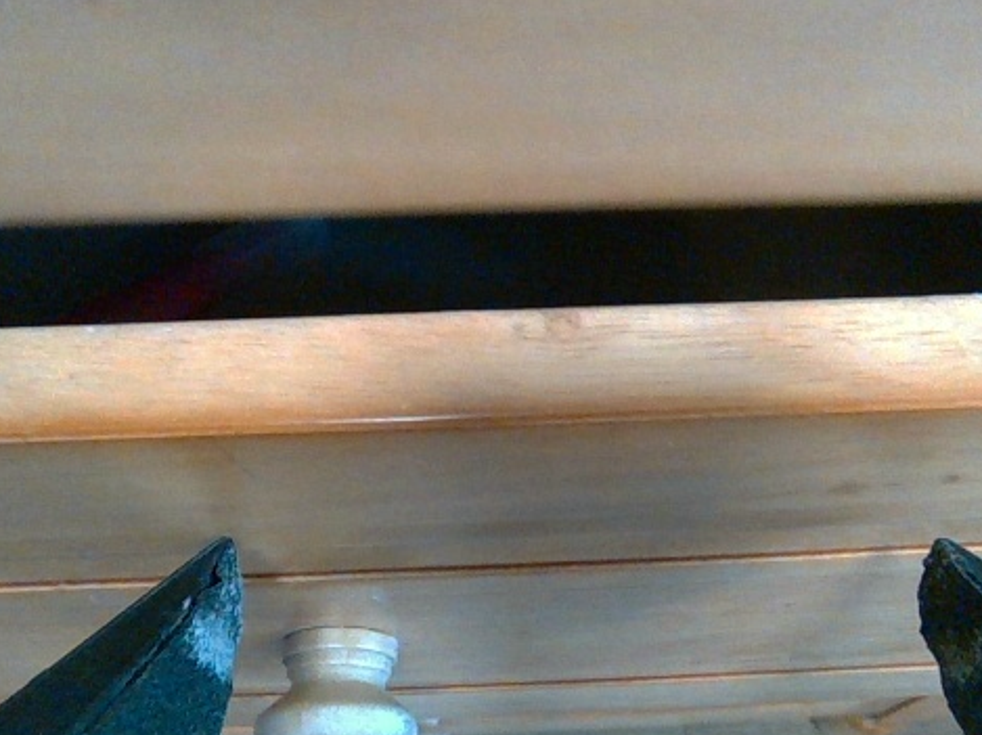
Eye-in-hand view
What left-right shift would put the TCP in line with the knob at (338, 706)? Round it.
0.03 meters to the left
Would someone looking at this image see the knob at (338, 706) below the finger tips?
yes
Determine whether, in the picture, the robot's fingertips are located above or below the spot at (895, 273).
below
